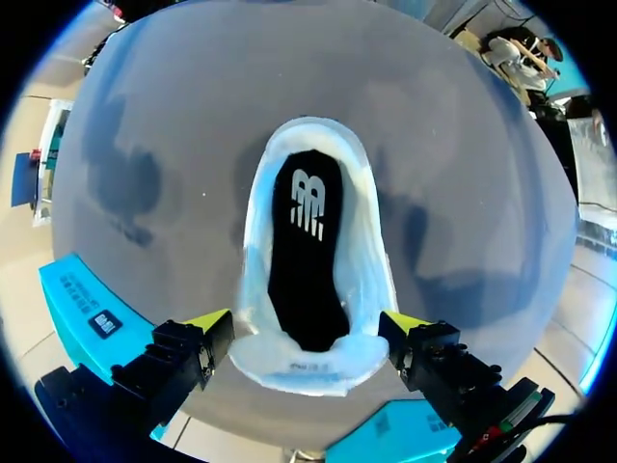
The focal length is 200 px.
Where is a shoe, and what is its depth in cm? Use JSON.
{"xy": [303, 177], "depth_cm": 16.3}
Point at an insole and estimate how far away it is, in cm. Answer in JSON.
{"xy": [307, 200], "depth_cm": 16.8}
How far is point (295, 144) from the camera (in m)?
0.100
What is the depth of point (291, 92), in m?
0.187
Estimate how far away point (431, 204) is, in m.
0.203
